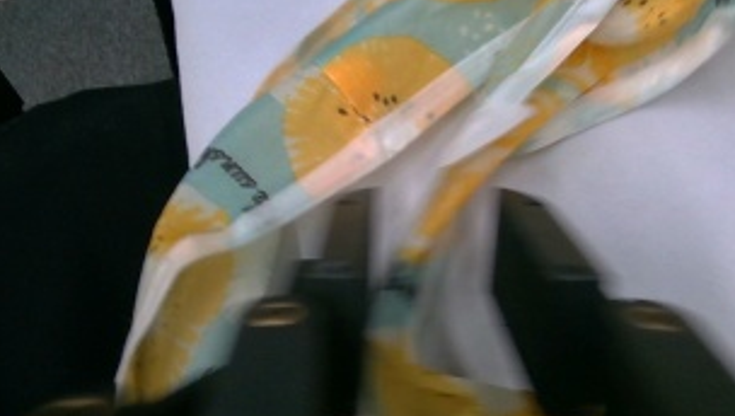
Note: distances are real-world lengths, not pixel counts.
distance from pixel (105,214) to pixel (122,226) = 0.01 m
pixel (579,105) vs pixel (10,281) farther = Pixel (10,281)
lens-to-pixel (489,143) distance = 0.10 m
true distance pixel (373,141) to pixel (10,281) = 0.16 m
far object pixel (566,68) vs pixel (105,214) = Pixel (105,214)
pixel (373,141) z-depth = 0.10 m
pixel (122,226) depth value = 0.20 m
